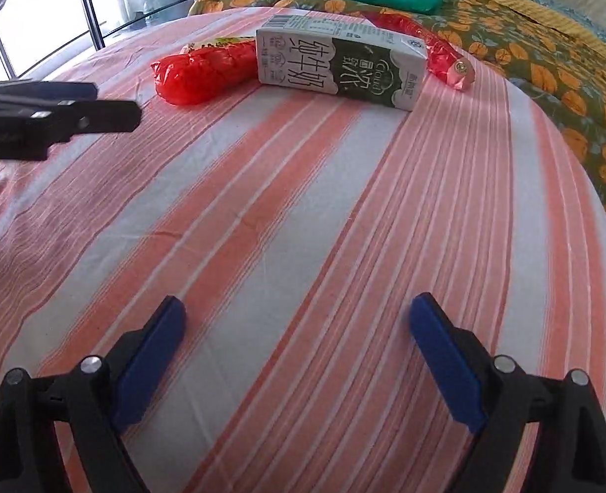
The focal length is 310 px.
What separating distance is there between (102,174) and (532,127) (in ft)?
1.121

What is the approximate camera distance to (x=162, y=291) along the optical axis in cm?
12.1

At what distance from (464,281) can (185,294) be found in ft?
0.399

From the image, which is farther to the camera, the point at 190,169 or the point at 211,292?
the point at 190,169

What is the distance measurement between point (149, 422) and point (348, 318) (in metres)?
0.088

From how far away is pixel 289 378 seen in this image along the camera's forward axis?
10.4cm

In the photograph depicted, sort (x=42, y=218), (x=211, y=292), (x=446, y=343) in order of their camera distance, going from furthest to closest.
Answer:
(x=42, y=218)
(x=211, y=292)
(x=446, y=343)

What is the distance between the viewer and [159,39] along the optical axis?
309mm

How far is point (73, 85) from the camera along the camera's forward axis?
0.156 metres

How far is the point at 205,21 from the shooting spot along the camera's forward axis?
342 mm

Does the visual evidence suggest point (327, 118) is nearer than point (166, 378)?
No

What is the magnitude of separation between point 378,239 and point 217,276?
0.073m

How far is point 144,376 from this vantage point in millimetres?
78

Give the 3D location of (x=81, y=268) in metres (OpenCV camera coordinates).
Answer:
(-0.112, 0.013, 0.125)

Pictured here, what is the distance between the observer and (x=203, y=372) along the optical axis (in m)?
0.103

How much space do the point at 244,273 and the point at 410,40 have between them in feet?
0.617

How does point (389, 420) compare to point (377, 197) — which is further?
point (377, 197)

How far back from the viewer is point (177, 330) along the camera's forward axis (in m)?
0.105

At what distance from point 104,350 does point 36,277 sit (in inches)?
2.73

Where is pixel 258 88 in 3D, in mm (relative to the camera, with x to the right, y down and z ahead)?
(-34, -122, 212)

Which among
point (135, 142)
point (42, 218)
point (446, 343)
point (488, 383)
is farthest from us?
point (135, 142)

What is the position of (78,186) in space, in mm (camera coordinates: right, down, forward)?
(-147, -36, 157)

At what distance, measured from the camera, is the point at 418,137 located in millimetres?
180
